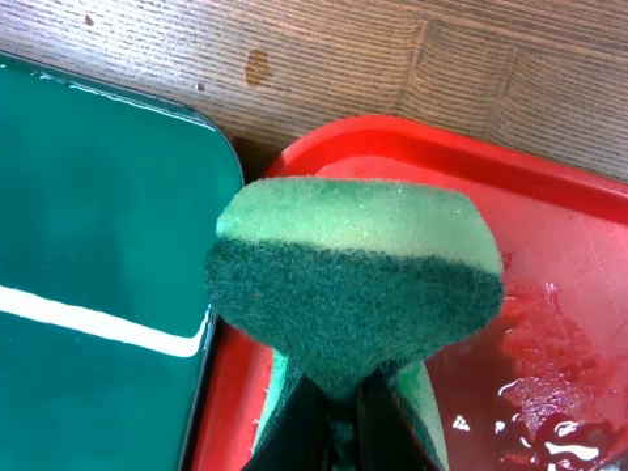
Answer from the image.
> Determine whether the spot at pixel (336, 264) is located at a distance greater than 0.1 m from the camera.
no
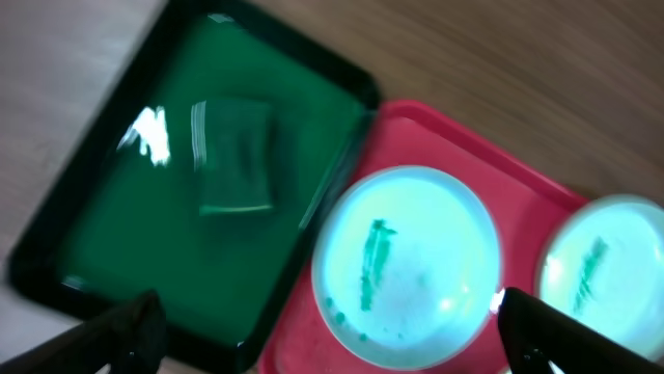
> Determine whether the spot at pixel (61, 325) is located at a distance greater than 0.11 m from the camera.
yes
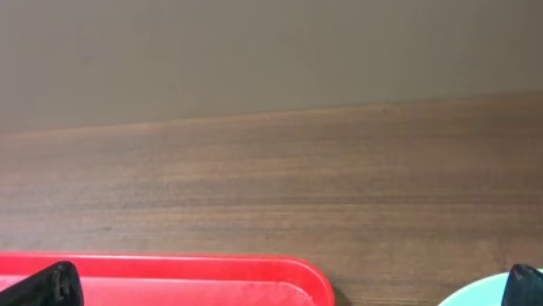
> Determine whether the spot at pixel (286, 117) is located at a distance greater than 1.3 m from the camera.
no
